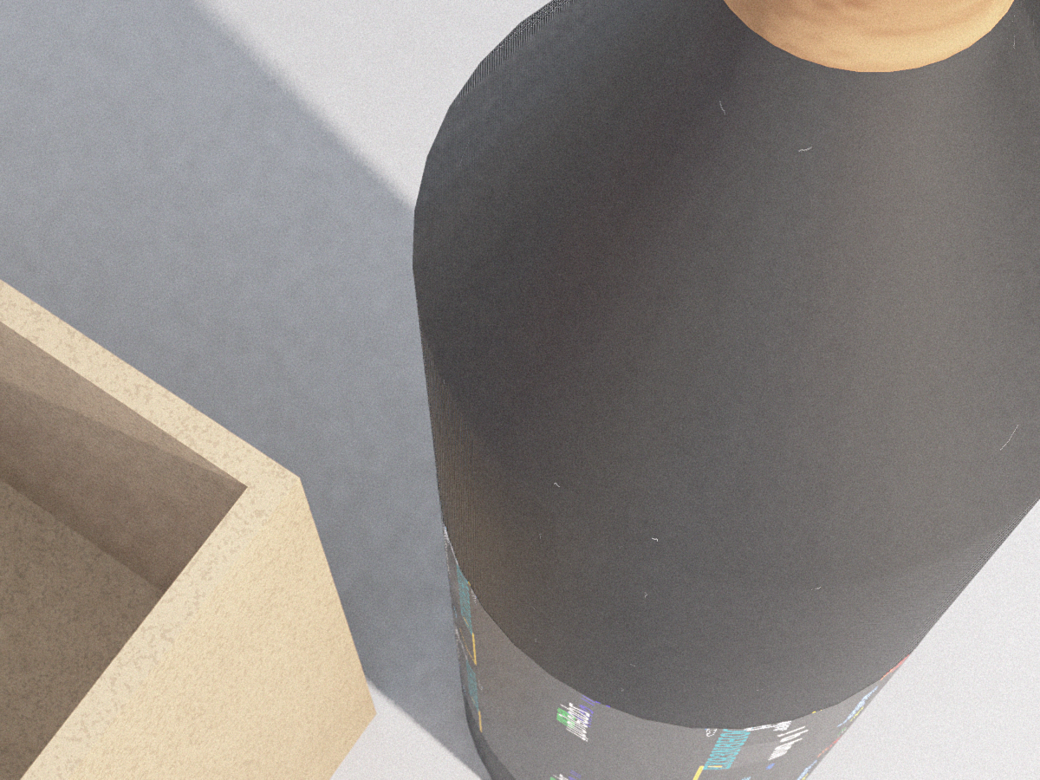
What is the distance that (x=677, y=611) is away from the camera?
221 millimetres

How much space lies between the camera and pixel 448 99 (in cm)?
49.9

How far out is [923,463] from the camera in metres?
0.20

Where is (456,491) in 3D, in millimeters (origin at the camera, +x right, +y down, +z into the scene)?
(-9, 14, 251)

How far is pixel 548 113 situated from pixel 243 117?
314mm

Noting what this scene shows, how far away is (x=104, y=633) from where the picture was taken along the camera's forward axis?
439 millimetres

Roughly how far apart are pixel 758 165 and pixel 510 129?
40mm

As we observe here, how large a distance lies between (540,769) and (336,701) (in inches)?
2.13

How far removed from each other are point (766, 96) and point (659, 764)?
168mm

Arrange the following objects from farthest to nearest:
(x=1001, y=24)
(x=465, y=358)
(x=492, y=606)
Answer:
(x=492, y=606)
(x=465, y=358)
(x=1001, y=24)

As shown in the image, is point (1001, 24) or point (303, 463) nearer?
point (1001, 24)

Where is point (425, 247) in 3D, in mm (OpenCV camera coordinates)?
(-11, -17, 219)

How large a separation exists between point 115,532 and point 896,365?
25.7 cm

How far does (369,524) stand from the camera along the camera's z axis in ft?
1.49

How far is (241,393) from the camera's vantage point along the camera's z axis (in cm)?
46.6

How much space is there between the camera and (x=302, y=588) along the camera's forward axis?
31.4 centimetres

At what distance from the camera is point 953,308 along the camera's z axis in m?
0.18

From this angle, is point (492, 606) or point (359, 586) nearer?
point (492, 606)

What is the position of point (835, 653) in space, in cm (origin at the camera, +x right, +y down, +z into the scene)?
(4.1, 3.5, 23.9)

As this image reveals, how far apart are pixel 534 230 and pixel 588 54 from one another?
0.79 inches

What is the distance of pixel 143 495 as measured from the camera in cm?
34.2

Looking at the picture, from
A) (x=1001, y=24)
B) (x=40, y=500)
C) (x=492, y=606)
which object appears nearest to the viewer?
(x=1001, y=24)
